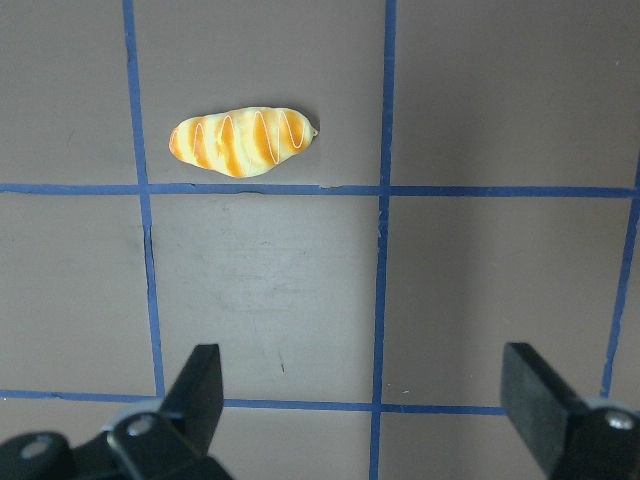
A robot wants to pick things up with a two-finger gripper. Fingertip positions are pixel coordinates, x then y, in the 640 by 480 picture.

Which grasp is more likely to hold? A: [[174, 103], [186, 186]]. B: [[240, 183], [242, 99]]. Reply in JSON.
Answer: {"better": "B", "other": "off_balance"}

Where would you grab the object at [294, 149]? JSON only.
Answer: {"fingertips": [[240, 97], [245, 186]]}

